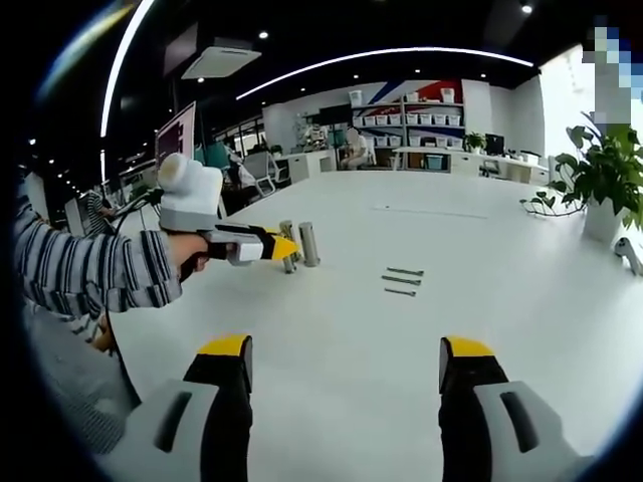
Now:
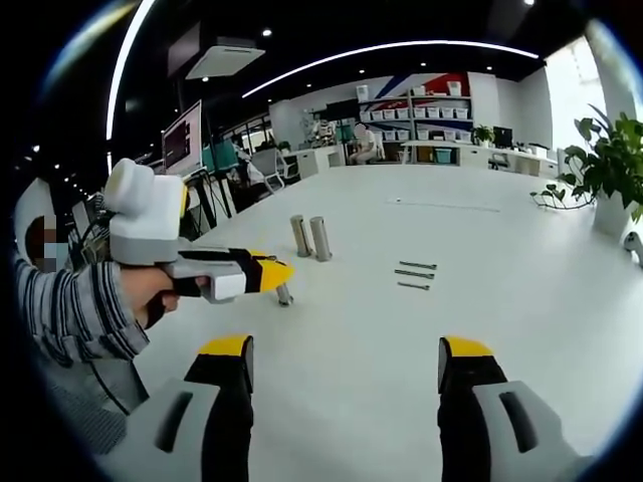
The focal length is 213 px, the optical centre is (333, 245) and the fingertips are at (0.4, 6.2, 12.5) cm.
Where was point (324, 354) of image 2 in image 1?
[314, 358]
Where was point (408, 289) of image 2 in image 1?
[395, 295]
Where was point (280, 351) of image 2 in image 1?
[273, 354]
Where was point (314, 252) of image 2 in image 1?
[303, 257]
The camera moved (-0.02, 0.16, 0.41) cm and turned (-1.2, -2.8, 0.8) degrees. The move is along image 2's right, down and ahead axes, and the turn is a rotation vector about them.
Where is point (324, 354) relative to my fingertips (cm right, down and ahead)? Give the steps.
In image 1: (314, 358)
Lens distortion: small
With the camera's turn undone = (314, 358) rotated by (1.2, 2.8, -0.8) degrees = (326, 352)
Disparity in x = 326 - 324 = 2 px, too small to triangulate
Depth: about 17.6 cm
Right of the camera: about -0.9 cm
Down from the camera: about 10.0 cm
Offset = (right, down, depth) - fingertips = (-0.9, 10.0, 17.6) - (0.4, 6.2, 12.5) = (-1.3, 3.8, 5.1) cm
Is that point where the fingertips would close? no
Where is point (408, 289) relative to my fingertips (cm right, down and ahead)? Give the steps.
In image 1: (395, 295)
Lens distortion: small
With the camera's turn undone = (395, 295) rotated by (1.2, 2.8, -0.8) degrees = (407, 290)
Disparity in x = 407 - 408 = -1 px, too small to triangulate
Depth: about 23.4 cm
Right of the camera: about 8.6 cm
Down from the camera: about 5.1 cm
Offset = (right, down, depth) - fingertips = (8.6, 5.1, 23.4) - (0.4, 6.2, 12.5) = (8.2, -1.1, 10.9) cm
Is that point where the fingertips would close? no
